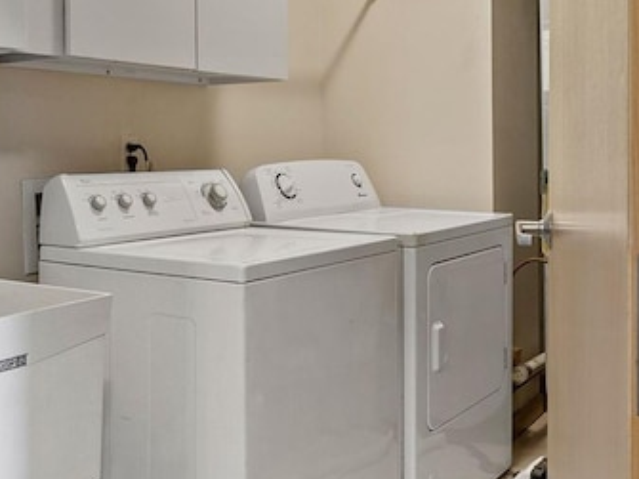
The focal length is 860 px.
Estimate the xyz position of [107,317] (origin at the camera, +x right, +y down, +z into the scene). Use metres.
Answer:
(-0.43, 0.16, 1.73)

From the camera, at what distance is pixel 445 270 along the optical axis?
2580 millimetres

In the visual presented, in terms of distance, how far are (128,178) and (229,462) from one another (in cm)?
90

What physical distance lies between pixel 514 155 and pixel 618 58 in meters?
3.03

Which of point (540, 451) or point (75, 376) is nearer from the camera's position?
point (75, 376)

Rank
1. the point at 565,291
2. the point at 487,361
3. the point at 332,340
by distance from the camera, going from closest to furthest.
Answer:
1. the point at 565,291
2. the point at 332,340
3. the point at 487,361

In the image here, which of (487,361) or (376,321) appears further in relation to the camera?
(487,361)

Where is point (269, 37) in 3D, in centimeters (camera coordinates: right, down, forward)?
(-15, -61, 266)

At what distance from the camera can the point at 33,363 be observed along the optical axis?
5.00 ft

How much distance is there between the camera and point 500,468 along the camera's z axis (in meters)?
3.04

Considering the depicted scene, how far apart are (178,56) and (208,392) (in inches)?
36.9

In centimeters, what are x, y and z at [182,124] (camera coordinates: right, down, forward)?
(-45, -37, 285)

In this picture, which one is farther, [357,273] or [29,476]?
[357,273]

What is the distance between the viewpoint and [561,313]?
1142 millimetres

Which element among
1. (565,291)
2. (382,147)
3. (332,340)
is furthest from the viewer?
(382,147)

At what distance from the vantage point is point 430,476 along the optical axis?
2526mm

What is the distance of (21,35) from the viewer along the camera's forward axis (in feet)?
6.15

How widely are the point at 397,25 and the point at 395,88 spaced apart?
0.82 ft

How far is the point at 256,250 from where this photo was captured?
205 centimetres

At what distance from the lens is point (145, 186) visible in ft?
7.81

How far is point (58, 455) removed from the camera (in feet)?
5.32

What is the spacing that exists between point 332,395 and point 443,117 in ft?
5.52

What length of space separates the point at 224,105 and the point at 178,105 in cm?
26
